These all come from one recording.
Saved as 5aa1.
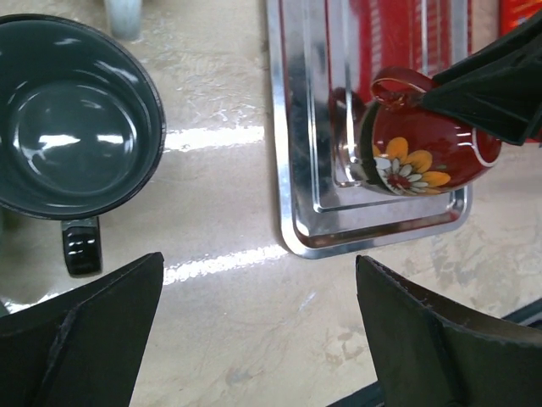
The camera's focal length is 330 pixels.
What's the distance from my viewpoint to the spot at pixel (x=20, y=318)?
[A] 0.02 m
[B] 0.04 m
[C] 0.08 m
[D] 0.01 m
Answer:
C
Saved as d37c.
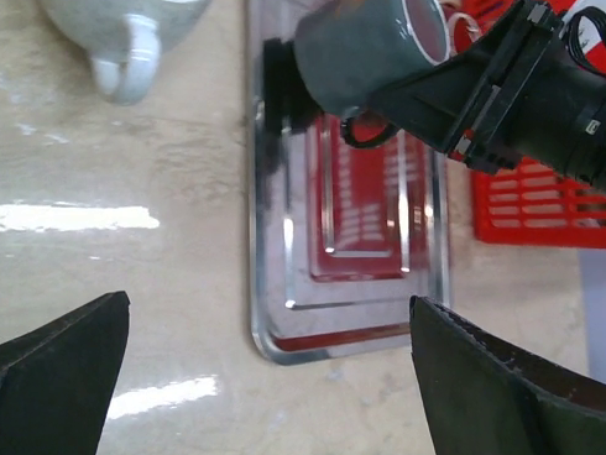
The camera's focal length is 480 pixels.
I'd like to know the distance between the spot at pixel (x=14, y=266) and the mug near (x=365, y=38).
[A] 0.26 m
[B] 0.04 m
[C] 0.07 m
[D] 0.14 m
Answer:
A
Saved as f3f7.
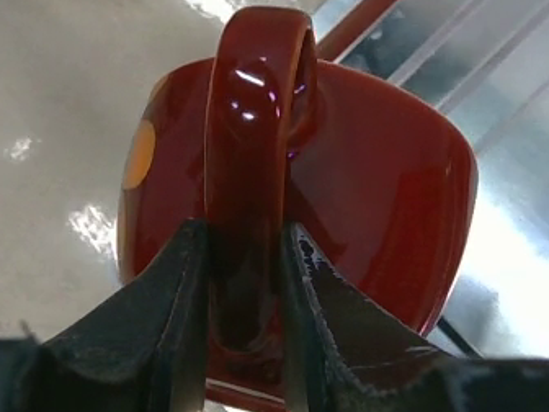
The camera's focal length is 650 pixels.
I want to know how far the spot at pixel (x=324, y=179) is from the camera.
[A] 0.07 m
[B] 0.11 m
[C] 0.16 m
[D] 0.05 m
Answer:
C
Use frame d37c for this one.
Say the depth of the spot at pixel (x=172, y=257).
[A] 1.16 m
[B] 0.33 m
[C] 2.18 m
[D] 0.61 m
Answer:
B
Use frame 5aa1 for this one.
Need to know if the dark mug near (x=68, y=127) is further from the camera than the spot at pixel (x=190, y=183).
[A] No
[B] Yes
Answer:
A
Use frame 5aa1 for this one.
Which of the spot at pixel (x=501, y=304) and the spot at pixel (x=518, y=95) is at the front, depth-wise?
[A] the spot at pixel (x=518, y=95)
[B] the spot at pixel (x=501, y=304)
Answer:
A
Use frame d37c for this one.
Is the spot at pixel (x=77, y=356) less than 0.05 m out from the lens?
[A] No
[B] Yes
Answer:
A
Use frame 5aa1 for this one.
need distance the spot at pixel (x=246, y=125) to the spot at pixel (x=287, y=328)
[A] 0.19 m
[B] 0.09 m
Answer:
A
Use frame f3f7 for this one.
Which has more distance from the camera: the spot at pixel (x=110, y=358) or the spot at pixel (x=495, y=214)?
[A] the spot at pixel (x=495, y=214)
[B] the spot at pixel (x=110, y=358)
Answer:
A
